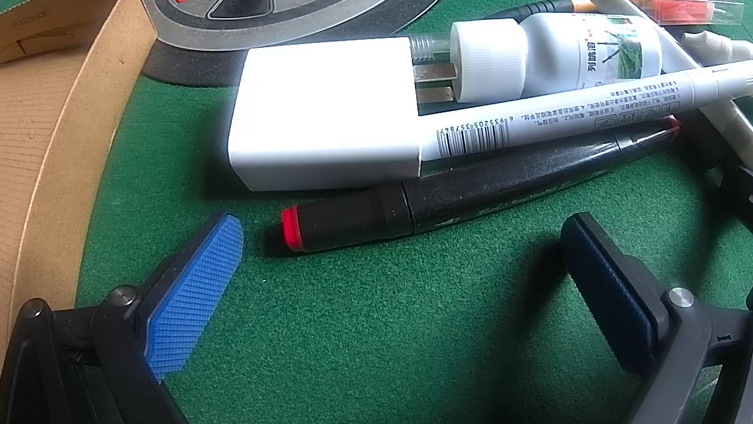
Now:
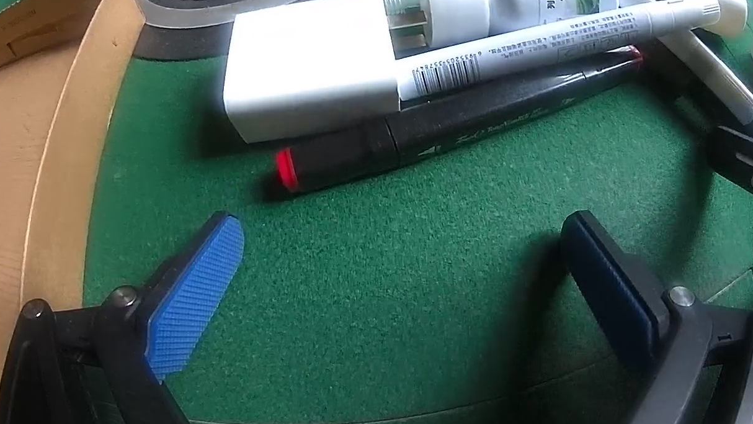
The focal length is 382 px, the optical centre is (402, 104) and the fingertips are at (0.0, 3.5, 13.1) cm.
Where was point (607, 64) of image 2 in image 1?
[643, 134]
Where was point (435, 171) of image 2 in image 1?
[451, 240]
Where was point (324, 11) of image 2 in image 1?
[344, 54]
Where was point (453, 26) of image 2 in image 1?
[485, 83]
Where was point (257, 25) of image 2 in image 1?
[271, 63]
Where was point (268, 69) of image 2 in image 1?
[279, 118]
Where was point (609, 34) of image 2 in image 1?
[650, 105]
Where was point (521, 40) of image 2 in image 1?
[557, 107]
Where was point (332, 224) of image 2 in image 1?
[336, 288]
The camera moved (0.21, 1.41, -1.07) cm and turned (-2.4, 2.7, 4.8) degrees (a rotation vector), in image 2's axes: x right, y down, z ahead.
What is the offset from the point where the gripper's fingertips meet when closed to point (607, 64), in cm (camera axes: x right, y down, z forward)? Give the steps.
Same point in image 1: (643, 134)
Lens distortion: too large to triangulate
Estimated depth ≈ 13.2 cm
Right of the camera ≈ 7.9 cm
Down from the camera ≈ -1.5 cm
Offset = (right, down, depth) - fingertips = (7.9, -1.5, 13.2) - (0.0, 3.5, 13.1) = (7.9, -5.0, 0.1) cm
Between the fingers? no
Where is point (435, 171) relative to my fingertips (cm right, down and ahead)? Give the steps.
Same point in image 1: (451, 240)
Lens distortion: too large to triangulate
Estimated depth ≈ 12.5 cm
Right of the camera = (x - centre x) · depth / focal length = (435 - 402) · 12.5 / 382 = 1.1 cm
Down from the camera = (y - centre y) · depth / focal length = (171 - 104) · 12.5 / 382 = 2.2 cm
Offset = (right, down, depth) - fingertips = (1.1, 2.2, 12.5) - (0.0, 3.5, 13.1) = (1.1, -1.3, -0.6) cm
Between the fingers? maybe
